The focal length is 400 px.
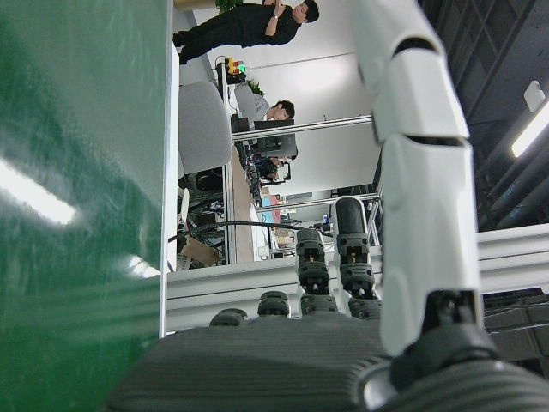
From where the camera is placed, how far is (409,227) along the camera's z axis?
2.80 inches

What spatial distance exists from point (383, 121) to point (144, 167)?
10.30 inches

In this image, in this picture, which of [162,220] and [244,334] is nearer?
[244,334]

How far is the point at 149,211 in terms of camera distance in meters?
0.310

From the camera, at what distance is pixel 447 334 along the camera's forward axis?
0.063m

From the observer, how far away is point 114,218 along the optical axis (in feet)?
0.800

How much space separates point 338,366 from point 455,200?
38 millimetres

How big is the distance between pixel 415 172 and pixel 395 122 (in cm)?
1.2

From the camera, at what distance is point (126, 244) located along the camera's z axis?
10.21 inches

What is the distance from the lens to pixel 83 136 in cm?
21.7

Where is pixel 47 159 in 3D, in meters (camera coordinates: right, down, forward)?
(-0.103, -0.022, 0.179)

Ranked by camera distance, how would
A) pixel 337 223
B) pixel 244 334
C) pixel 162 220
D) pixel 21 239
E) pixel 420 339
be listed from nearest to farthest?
pixel 420 339 < pixel 244 334 < pixel 21 239 < pixel 337 223 < pixel 162 220

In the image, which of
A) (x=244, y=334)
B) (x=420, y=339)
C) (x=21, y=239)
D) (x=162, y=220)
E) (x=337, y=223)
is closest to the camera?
(x=420, y=339)

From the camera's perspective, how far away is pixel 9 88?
0.158 m

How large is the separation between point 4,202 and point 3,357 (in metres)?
0.056

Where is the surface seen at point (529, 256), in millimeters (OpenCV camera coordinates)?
(270, 50, 422)

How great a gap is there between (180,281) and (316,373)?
393mm

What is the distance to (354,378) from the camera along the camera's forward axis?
0.072m

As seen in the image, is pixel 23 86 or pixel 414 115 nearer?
pixel 414 115

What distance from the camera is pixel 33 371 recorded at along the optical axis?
0.505 ft

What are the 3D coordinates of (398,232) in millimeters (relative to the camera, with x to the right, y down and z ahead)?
(23, 4, 73)

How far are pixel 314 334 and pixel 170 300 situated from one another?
0.376 meters

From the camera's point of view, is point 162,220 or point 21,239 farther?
point 162,220
